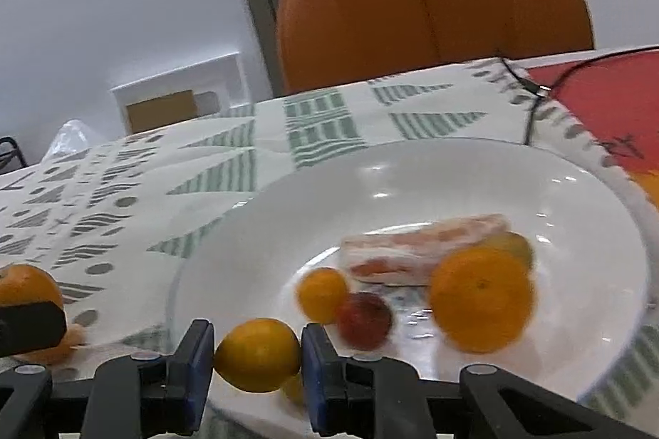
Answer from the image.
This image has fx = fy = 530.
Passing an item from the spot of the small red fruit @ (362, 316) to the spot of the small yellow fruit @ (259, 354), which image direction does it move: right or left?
Left.
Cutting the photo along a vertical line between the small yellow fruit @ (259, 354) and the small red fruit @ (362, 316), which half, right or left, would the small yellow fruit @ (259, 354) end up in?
Left.
